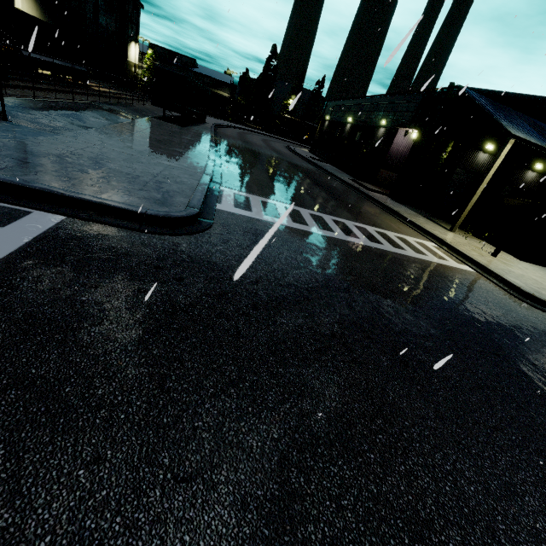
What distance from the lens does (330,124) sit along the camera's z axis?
39.9 meters

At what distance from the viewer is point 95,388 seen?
274 centimetres

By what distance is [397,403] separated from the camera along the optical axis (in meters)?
3.73

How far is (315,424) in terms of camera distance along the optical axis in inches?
122

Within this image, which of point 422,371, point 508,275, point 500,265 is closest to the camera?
point 422,371

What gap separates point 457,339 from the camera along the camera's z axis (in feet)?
19.0

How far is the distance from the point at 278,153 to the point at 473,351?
3020cm

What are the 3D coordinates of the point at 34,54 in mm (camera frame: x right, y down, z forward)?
(-18561, -17033, 21250)

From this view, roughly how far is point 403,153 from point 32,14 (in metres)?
43.3

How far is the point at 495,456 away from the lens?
11.3 ft

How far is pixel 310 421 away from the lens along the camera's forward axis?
3.12 metres

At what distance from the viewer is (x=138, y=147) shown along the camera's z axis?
1148 centimetres

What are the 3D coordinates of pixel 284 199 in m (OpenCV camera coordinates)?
(0.52, -3.31, 12.26)

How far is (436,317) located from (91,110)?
2255 cm

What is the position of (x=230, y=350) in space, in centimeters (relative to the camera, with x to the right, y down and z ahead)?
(-57, 104, 369)

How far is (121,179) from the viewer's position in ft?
24.4

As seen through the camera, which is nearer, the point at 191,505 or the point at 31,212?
the point at 191,505

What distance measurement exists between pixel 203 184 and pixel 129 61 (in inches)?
2805

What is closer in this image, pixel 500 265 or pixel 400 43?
pixel 400 43

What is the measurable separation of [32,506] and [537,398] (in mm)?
6972

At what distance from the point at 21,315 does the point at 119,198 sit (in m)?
3.86

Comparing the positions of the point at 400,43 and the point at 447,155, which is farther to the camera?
the point at 447,155

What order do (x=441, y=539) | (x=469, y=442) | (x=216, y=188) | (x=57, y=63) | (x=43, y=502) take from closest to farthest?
(x=43, y=502)
(x=441, y=539)
(x=469, y=442)
(x=216, y=188)
(x=57, y=63)
